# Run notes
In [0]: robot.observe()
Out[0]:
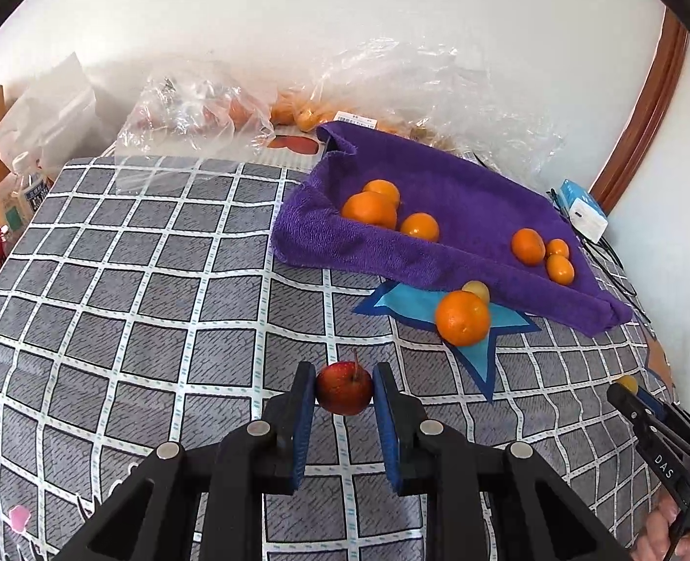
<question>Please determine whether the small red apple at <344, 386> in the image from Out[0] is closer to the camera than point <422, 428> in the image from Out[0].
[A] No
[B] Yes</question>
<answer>[A]</answer>
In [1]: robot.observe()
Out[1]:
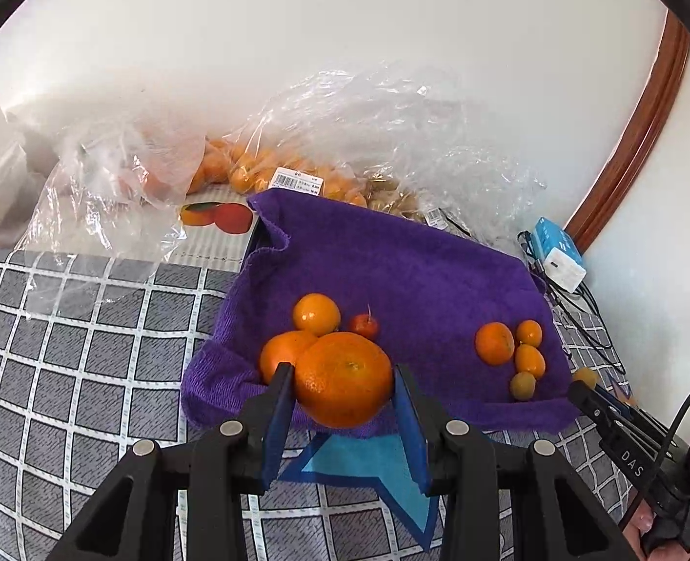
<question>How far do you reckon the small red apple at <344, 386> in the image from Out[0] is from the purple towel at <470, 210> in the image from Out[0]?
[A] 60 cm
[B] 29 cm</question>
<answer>[B]</answer>
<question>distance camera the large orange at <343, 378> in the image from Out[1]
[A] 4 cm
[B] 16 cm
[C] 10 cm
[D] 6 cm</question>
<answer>[C]</answer>
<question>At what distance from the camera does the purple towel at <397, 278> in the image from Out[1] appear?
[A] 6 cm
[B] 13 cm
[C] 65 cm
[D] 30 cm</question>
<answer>[D]</answer>
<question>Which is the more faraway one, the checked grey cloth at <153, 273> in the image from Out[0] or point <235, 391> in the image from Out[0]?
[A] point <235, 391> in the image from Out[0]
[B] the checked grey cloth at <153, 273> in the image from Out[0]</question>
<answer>[B]</answer>
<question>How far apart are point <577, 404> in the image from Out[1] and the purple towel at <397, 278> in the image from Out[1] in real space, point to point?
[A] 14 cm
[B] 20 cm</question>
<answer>[B]</answer>
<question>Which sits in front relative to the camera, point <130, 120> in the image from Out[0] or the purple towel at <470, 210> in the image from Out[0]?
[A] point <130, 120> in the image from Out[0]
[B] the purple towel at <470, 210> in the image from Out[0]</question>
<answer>[A]</answer>
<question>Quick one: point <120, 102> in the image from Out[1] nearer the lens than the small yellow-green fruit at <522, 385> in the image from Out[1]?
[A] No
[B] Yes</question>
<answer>[A]</answer>
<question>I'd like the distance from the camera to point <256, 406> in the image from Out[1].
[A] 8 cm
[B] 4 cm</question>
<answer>[A]</answer>
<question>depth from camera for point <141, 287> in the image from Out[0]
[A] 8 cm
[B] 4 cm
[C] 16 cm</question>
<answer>[C]</answer>
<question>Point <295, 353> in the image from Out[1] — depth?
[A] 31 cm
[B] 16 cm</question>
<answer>[B]</answer>
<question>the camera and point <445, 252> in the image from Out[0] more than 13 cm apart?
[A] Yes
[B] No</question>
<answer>[A]</answer>
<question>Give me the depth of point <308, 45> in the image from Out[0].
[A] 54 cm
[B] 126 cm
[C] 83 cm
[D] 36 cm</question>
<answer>[D]</answer>
